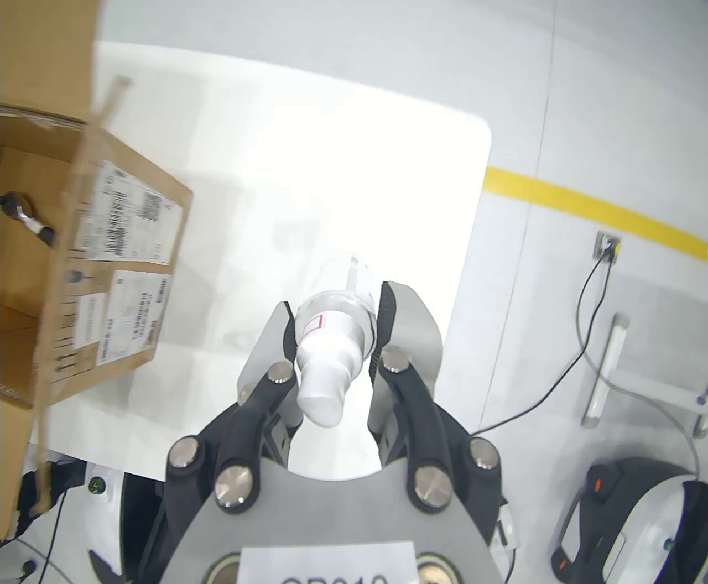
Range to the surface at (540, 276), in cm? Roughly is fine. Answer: approximately 106 cm
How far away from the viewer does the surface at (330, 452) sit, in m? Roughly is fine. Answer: approximately 0.37 m
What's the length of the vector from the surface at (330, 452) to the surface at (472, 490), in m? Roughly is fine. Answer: approximately 0.36 m
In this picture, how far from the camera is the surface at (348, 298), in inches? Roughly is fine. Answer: approximately 4 in
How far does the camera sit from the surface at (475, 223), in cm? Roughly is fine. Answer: approximately 104 cm
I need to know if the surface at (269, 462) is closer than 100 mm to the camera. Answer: yes
